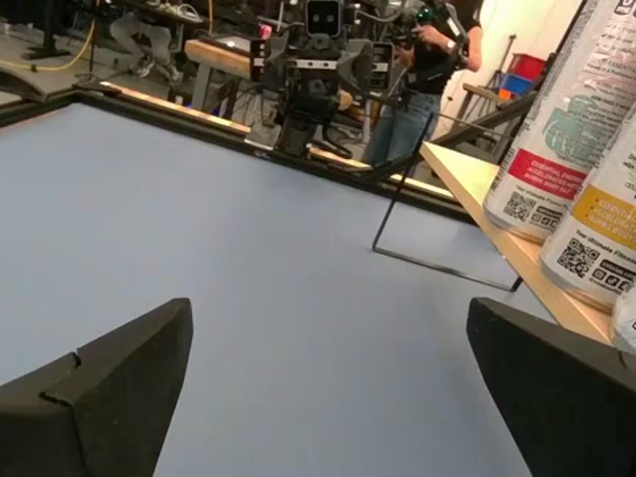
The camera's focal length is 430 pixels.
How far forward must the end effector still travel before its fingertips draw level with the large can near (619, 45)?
About 14.9 centimetres, forward only.
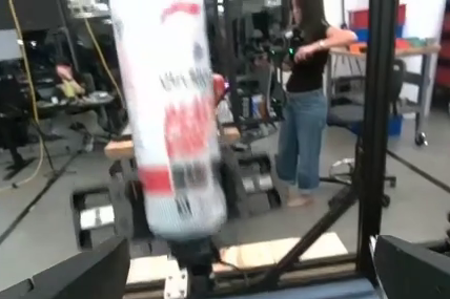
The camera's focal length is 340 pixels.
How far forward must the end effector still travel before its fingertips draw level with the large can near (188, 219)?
About 13.5 centimetres, forward only.
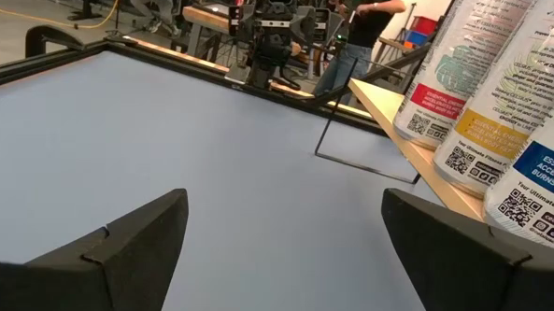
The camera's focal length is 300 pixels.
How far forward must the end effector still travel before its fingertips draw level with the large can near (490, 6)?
About 15.0 centimetres, forward only.
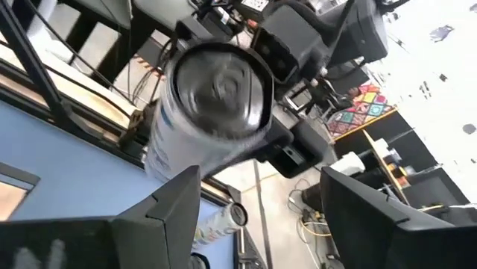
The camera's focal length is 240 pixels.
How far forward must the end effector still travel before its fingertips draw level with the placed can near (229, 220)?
About 31.7 centimetres, forward only.
